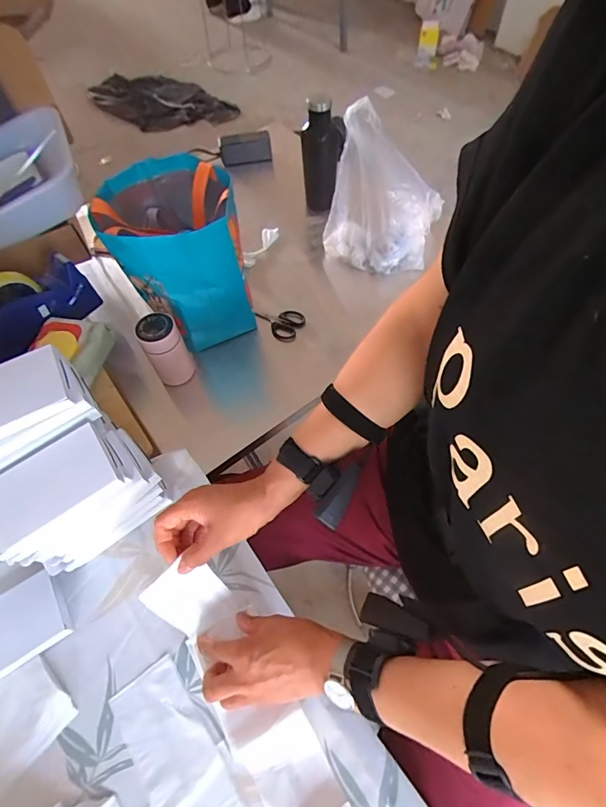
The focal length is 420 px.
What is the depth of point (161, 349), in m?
0.674
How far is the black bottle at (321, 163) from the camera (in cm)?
91.8
